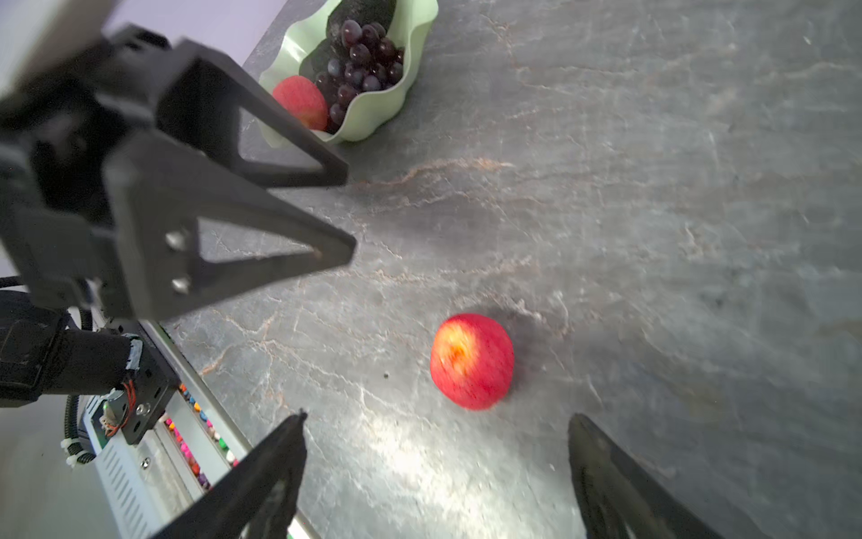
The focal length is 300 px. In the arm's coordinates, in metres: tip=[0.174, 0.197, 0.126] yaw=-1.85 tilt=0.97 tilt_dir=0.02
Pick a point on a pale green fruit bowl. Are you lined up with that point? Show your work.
Pale green fruit bowl: pixel (373, 122)
Where the gripper would land if lowered vertically: (505, 419)
Offset right in the picture ≈ -0.102 m
Offset up in the picture ≈ 0.259 m
Picture right, in the arm's axes = (cos(yaw), sin(yaw)) = (cos(-1.85), sin(-1.85)) = (-0.276, -0.961)
Picture up, in the arm's axes = (-sin(yaw), cos(yaw)) = (0.961, -0.276)
Move = offset right * picture right + offset up * picture up = -0.102 * (-0.276, -0.961) + 0.259 * (0.961, -0.276) = (0.277, 0.027) m
Target = tip + move = (0.174, 0.197) + (0.277, 0.027) = (0.451, 0.224) m
Length of the move = sqrt(0.277^2 + 0.027^2) = 0.278 m
Lined up (within 0.02 m)? 0.278 >= 0.02, so no
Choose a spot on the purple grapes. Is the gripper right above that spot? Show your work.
Purple grapes: pixel (364, 66)
Where the gripper would land if lowered vertically: (505, 419)
Offset right in the picture ≈ -0.091 m
Offset up in the picture ≈ 0.287 m
Picture right, in the arm's axes = (cos(yaw), sin(yaw)) = (cos(-1.85), sin(-1.85)) = (-0.276, -0.961)
Picture up, in the arm's axes = (-sin(yaw), cos(yaw)) = (0.961, -0.276)
Move = offset right * picture right + offset up * picture up = -0.091 * (-0.276, -0.961) + 0.287 * (0.961, -0.276) = (0.301, 0.008) m
Target = tip + move = (0.174, 0.197) + (0.301, 0.008) = (0.475, 0.205) m
Length of the move = sqrt(0.301^2 + 0.008^2) = 0.301 m
Lined up (within 0.02 m)? 0.301 >= 0.02, so no
